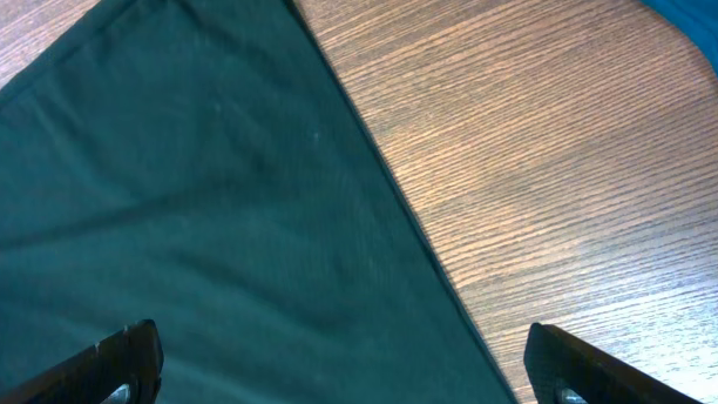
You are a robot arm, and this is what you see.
farther from camera: the surface at x=620, y=42 than the surface at x=25, y=119? True or false?

False

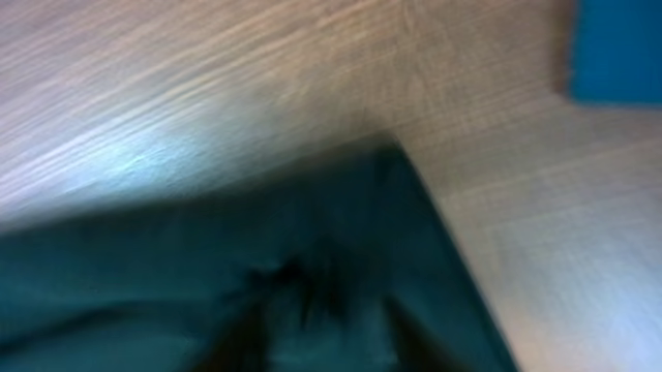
farther from camera: the surface at x=416, y=272 than the surface at x=149, y=242? True or false?

False

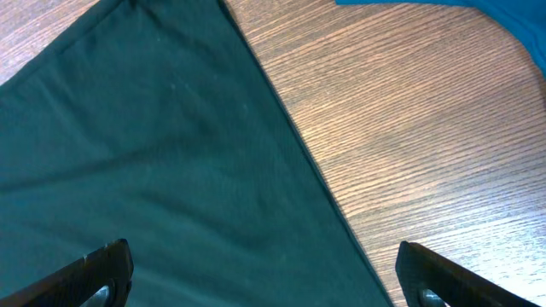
farther from camera: the surface at x=100, y=240 than the surface at x=463, y=246? True or false?

True

